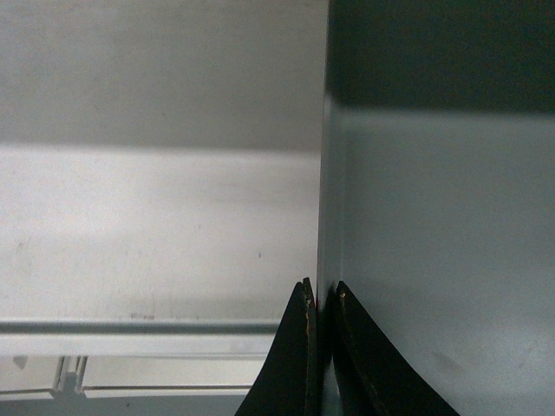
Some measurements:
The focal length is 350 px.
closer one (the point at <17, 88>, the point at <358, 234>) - the point at <358, 234>
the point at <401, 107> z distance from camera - 12.3 cm
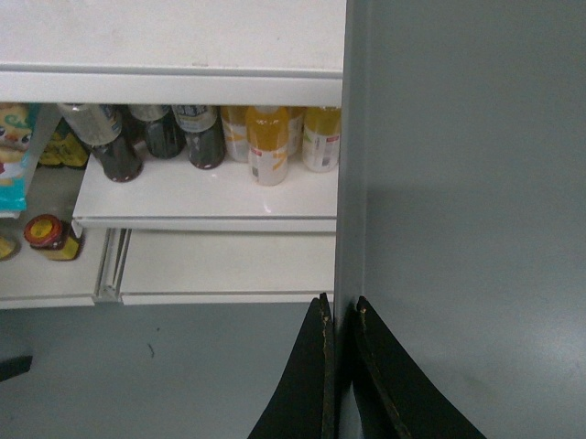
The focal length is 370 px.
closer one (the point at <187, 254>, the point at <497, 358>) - the point at <497, 358>
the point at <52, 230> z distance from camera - 71.5 cm
